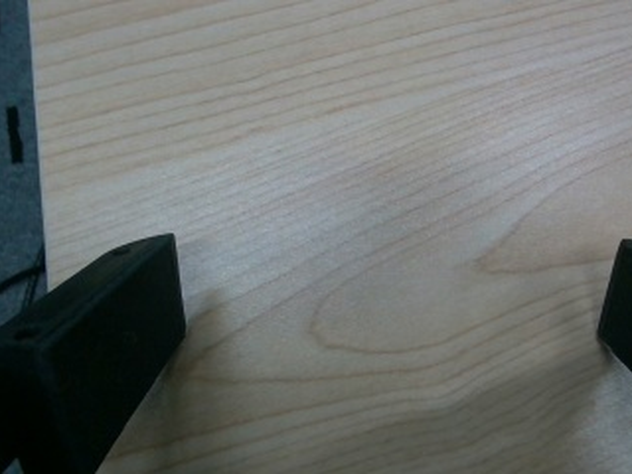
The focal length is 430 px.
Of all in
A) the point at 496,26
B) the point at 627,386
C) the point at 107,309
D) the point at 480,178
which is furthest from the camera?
the point at 496,26

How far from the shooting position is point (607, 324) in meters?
0.09

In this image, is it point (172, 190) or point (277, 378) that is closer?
point (277, 378)

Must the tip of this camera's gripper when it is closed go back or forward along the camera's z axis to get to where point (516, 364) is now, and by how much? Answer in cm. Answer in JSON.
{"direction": "back", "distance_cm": 2.1}

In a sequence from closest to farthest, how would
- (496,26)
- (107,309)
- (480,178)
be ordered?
(107,309) → (480,178) → (496,26)

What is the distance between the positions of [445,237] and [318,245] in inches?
1.24

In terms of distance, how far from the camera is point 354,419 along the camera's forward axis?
9.1 cm

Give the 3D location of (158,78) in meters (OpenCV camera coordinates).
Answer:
(-0.046, -0.047, 0.132)

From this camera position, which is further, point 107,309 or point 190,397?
point 190,397

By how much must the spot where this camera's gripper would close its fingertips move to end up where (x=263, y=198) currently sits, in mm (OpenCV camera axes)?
(-33, -18, 1)

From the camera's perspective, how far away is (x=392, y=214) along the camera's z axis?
0.356 feet

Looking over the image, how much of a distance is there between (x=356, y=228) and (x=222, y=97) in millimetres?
57

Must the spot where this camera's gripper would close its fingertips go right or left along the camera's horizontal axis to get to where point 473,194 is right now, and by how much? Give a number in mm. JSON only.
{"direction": "right", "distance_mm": 22}

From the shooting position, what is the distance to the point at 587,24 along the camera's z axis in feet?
0.42

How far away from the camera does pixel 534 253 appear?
101 mm

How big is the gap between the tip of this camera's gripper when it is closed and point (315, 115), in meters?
0.05

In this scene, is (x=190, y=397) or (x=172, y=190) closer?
(x=190, y=397)

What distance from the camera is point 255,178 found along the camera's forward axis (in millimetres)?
116

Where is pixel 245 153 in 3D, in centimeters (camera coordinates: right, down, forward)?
(-1.9, -2.3, 11.9)

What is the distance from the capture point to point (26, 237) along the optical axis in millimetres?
868

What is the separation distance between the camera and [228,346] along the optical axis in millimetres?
99

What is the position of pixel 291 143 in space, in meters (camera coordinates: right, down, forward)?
(-0.007, -0.026, 0.119)

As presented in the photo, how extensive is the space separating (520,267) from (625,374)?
32 millimetres

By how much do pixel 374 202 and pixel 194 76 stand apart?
0.07 metres

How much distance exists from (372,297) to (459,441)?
0.04m

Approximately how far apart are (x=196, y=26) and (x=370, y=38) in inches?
2.18

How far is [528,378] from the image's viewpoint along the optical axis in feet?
0.30
